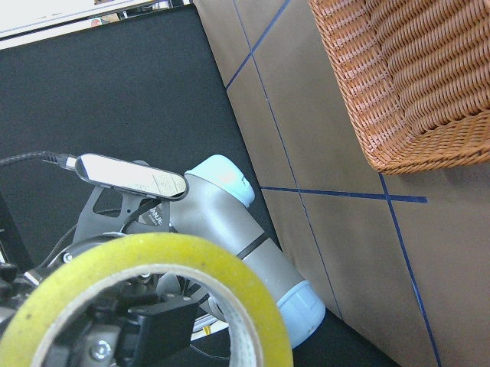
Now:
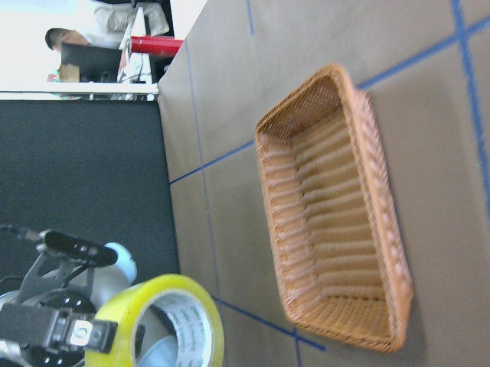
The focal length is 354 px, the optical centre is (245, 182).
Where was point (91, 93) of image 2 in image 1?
[123, 10]
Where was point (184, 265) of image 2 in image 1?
[258, 170]
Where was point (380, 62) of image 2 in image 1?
out of view
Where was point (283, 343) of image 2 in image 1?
[375, 209]
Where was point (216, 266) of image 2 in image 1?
[288, 156]
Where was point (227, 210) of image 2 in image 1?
[286, 88]
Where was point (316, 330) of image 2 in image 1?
[411, 167]
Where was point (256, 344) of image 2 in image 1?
[345, 221]
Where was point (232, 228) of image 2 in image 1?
[296, 106]
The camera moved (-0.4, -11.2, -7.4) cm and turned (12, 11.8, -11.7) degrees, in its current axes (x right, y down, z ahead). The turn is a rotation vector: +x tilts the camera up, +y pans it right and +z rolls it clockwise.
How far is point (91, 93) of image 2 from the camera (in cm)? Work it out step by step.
Match in image 1: (123, 10)
Lens distortion: small
With the camera's turn undone = (123, 10) rotated by (-12, -11.8, 11.7) degrees = (81, 56)
Parallax in y = 56 − 93 = -37 px
Pixels from centre = 56 − 182 = -126 px
Depth = (focal length × move down − pixels from centre × move ahead) / parallax = (354 × (-11.2) − (-126) × (-7.4)) / (-37) = (-3964.8 − 932.4) / (-37) = -4897.2 / (-37) = 132.4 cm
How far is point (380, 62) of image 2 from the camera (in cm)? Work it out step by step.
Match in image 1: out of view, so can't triangulate
Estimated depth ≈ 45.2 cm
